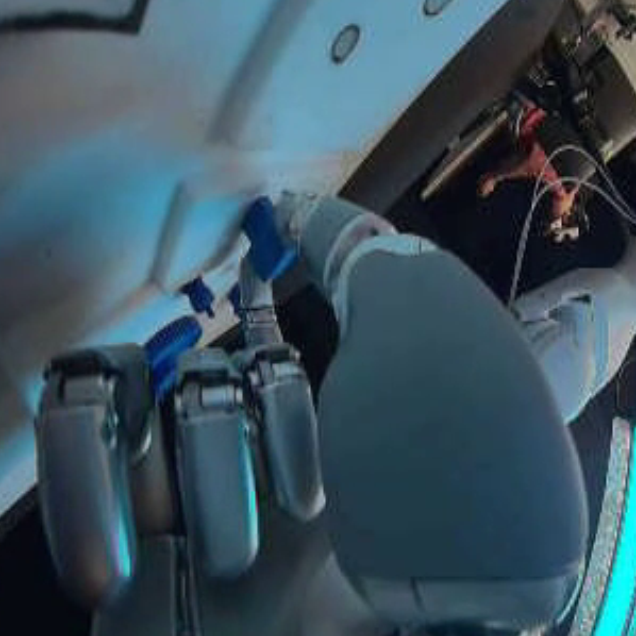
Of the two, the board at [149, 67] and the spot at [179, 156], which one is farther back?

The spot at [179, 156]

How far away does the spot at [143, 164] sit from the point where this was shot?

Approx. 6.8 centimeters

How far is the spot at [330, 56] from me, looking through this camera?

Approx. 8.0 centimeters

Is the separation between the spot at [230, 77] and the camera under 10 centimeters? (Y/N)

Y

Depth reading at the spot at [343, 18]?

Approx. 6.7 centimeters

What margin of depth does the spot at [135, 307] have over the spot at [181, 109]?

Approx. 5.8 centimeters

